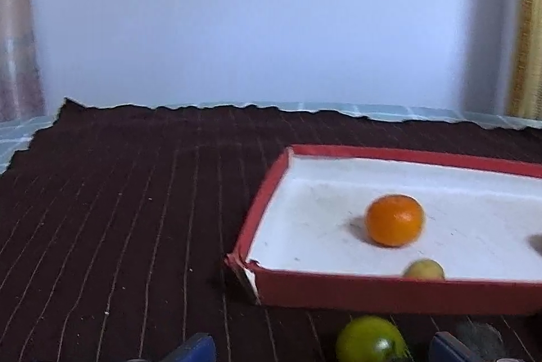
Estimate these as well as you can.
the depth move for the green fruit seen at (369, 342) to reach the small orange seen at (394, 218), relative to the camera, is farther
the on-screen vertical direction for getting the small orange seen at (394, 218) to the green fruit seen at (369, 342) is down
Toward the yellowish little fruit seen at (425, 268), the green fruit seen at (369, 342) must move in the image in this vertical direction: up.
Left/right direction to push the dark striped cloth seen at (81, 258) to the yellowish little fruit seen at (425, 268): right.
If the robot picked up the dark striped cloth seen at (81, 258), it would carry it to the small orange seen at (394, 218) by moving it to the right in the frame.
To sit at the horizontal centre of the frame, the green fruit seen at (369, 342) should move left.
